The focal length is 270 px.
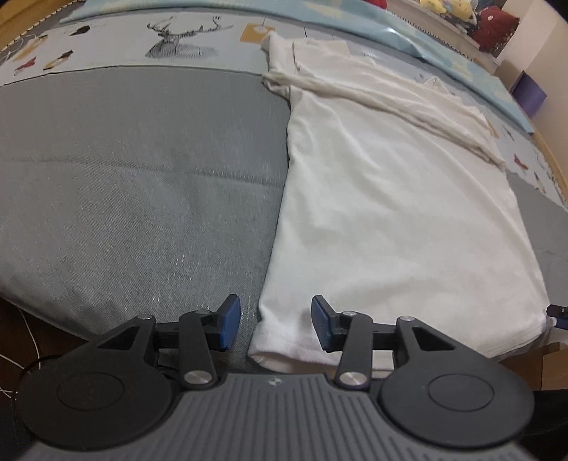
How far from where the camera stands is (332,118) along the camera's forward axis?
0.950ft

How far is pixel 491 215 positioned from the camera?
296 millimetres

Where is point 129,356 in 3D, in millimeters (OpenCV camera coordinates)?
(-43, 35, 63)

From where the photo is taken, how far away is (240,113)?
275mm

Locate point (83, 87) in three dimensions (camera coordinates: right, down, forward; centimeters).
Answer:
(-28.3, -22.1, 25.9)

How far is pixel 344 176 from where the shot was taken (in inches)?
10.03

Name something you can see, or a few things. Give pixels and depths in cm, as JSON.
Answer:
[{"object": "white shirt", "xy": [391, 213], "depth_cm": 24.6}, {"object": "grey bed cover", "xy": [142, 184], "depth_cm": 20.9}]

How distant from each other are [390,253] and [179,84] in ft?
1.049

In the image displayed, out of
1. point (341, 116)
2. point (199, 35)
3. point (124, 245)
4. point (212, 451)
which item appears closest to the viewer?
point (212, 451)

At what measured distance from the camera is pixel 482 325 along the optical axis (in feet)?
0.682

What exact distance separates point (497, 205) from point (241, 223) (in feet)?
1.284

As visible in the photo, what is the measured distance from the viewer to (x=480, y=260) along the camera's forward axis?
25.0cm

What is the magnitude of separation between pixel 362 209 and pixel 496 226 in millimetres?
245

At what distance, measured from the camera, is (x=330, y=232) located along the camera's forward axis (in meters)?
0.219

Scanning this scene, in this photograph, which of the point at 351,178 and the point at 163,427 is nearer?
the point at 163,427

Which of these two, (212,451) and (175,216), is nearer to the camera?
(212,451)

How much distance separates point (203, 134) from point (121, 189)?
10.1 centimetres

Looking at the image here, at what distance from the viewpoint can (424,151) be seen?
31.4cm
